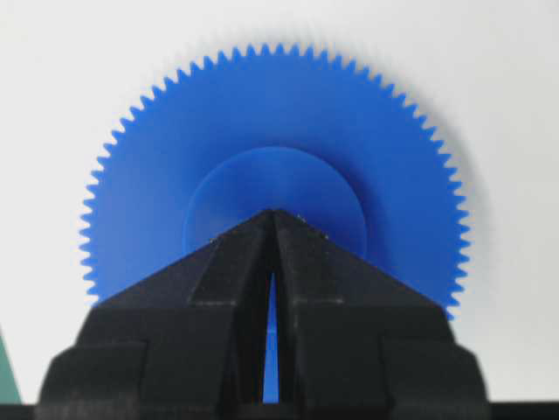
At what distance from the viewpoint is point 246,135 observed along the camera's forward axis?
0.179 metres

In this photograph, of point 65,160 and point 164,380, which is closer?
point 164,380

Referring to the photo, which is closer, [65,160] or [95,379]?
[95,379]

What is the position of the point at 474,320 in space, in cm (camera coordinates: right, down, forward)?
(6.8, 3.5, 19.3)

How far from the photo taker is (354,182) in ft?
0.586

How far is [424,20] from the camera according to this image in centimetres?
18.5

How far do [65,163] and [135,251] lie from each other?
4.3 cm

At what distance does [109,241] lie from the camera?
7.20 inches

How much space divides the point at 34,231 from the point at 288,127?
97 millimetres

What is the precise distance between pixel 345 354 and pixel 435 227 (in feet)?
0.377

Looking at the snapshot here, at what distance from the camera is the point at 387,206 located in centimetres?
17.8

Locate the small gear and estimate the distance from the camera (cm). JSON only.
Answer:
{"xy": [279, 105], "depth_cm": 17.8}

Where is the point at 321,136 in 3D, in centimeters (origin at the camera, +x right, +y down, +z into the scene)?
(1.4, -2.6, 17.8)

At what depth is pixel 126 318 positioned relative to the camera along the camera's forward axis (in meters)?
0.078

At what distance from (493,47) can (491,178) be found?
0.140 feet

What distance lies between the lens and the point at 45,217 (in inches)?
7.82

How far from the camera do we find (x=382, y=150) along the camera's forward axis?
177mm

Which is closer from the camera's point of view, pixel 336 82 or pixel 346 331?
pixel 346 331
